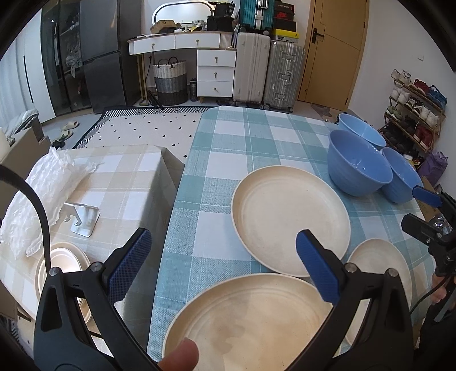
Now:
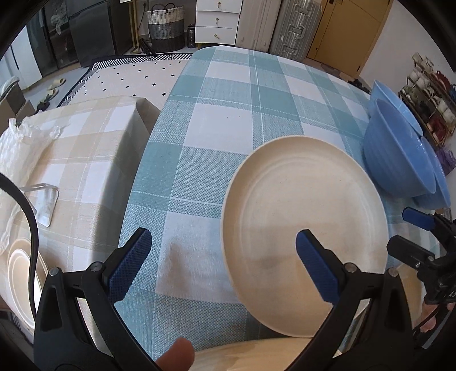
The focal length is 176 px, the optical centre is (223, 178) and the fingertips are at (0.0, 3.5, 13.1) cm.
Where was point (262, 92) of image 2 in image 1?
[253, 141]
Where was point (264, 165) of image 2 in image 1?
[252, 185]
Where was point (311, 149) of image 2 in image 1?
[284, 173]
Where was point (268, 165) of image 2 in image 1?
[255, 185]
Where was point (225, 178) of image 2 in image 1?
[231, 193]
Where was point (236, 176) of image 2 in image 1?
[235, 192]
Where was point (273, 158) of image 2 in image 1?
[258, 181]
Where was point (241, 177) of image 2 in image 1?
[239, 193]
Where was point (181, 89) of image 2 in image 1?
[199, 142]
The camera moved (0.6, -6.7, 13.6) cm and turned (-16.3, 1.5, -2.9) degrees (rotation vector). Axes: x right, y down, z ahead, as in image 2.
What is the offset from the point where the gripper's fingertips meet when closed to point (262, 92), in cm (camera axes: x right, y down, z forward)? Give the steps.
Same point in image 1: (253, 141)
Lens distortion: too large to triangulate
Estimated depth ≈ 29.2 cm
Right of the camera ≈ 7.3 cm
Down from the camera ≈ -15.9 cm
Offset = (right, down, depth) - fingertips = (7.3, -15.9, 29.2) - (0.0, 3.5, 13.1) = (7.3, -19.4, 16.1) cm
Would closing now pinch that exact spot? no
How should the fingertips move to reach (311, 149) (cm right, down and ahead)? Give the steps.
Same point in image 1: (284, 173)
Lens distortion: too large to triangulate
Estimated depth ≈ 21.3 cm
Right of the camera ≈ 11.8 cm
Down from the camera ≈ -3.8 cm
Offset = (right, down, depth) - fingertips = (11.8, -3.8, 21.3) - (0.0, 3.5, 13.1) = (11.8, -7.3, 8.2) cm
Would closing now pinch that exact spot? no
